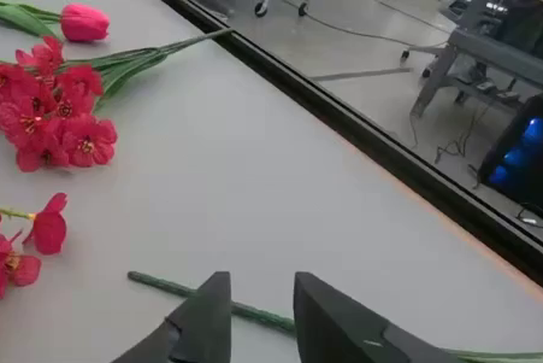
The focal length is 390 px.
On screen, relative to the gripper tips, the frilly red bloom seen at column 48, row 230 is higher.
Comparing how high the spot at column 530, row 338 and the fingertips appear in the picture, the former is lower.
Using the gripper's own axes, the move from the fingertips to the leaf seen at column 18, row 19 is 21.8 cm left, 10.6 cm up and 32.9 cm forward.
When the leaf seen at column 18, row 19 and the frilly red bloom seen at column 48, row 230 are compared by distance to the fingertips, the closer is the frilly red bloom.
